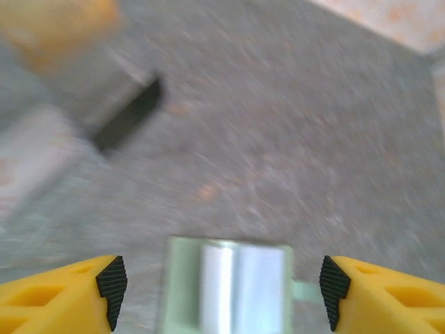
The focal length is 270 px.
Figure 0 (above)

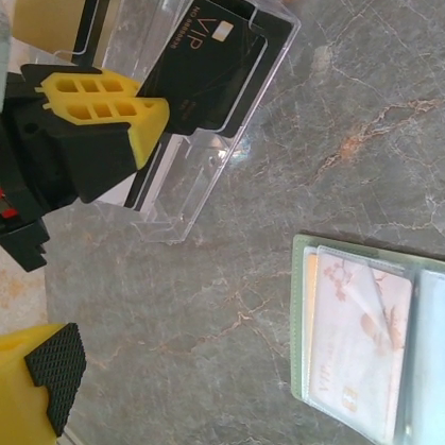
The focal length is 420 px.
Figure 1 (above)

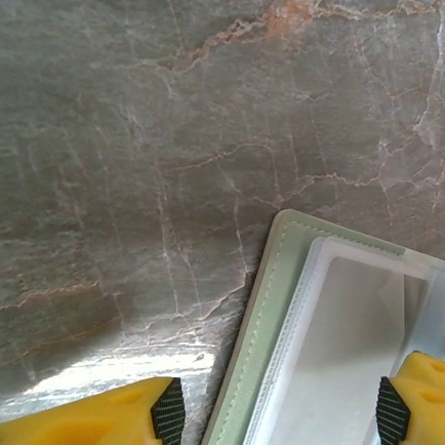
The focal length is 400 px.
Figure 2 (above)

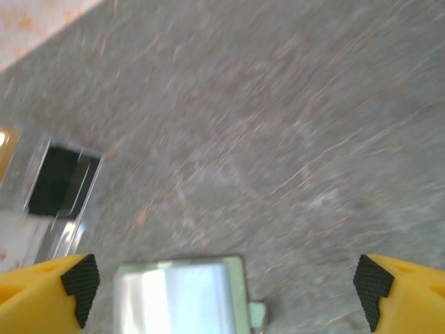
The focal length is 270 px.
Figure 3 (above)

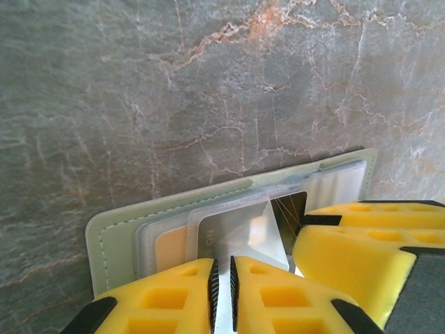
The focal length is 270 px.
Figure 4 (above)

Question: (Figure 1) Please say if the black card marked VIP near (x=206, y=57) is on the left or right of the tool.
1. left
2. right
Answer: 1

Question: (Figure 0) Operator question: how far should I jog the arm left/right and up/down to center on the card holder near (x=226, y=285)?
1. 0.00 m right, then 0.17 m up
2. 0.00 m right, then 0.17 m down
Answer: 2

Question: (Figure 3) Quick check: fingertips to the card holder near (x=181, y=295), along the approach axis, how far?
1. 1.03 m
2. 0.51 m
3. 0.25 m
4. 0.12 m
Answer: 4

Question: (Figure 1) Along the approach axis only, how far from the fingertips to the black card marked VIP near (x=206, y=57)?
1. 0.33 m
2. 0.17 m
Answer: 2

